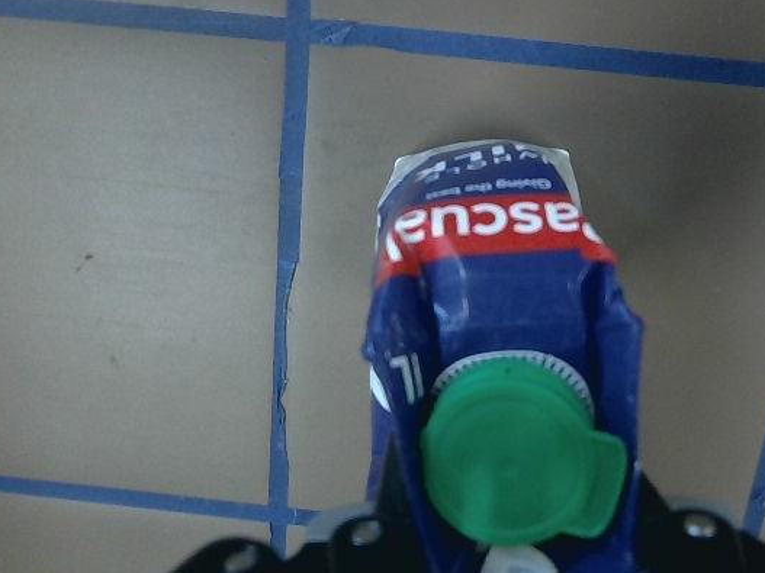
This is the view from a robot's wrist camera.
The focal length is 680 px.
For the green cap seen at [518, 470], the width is 3.4 cm.
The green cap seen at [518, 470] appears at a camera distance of 11.5 cm.
